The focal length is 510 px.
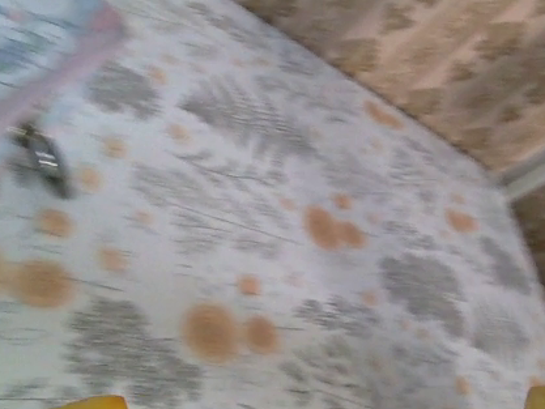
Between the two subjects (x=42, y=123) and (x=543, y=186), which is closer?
(x=42, y=123)

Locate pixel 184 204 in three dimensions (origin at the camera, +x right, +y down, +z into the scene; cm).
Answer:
(-6.3, 0.0, 38.0)

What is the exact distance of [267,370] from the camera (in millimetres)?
347

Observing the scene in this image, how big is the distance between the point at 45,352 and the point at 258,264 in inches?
6.64

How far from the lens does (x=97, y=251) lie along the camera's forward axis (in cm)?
31.5

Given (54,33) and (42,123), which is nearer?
(54,33)

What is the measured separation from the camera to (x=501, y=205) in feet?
2.711

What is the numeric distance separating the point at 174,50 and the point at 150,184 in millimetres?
157

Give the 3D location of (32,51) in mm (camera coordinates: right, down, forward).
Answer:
(-118, -75, 265)

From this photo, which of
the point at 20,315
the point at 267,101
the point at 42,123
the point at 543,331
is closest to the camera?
the point at 20,315

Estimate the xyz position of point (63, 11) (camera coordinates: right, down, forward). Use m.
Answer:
(-0.113, -0.105, 0.292)

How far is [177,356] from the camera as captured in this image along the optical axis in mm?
311

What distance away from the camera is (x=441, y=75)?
0.705 metres

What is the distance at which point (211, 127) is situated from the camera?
443 mm

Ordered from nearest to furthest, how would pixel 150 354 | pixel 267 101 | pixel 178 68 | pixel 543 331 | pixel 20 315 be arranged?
1. pixel 20 315
2. pixel 150 354
3. pixel 178 68
4. pixel 267 101
5. pixel 543 331

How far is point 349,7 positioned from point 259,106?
0.656ft

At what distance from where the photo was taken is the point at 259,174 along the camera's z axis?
0.453 m

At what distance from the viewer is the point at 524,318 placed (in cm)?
66.2

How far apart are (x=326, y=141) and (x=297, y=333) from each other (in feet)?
0.797

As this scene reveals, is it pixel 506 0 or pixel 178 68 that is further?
pixel 506 0

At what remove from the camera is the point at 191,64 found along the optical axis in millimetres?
472

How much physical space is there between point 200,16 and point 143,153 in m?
0.209

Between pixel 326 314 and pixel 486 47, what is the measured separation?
0.467 metres
